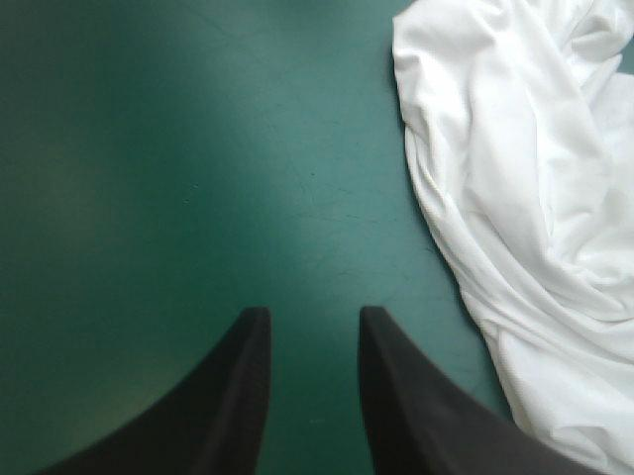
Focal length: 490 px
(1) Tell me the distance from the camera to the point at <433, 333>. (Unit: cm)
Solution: 32.2 cm
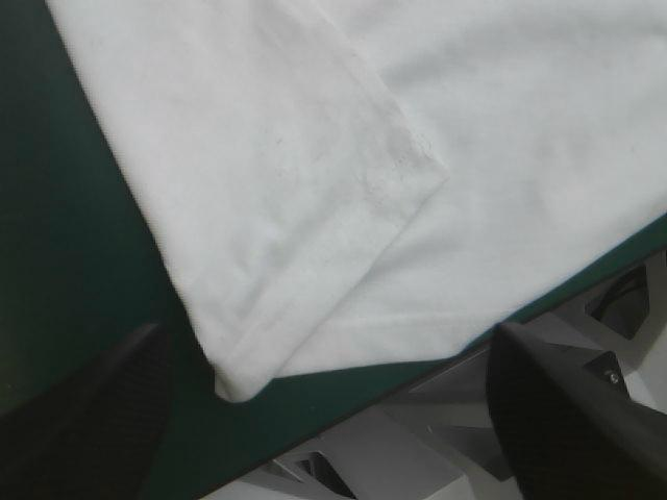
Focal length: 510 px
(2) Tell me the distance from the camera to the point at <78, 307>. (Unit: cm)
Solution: 19.1 cm
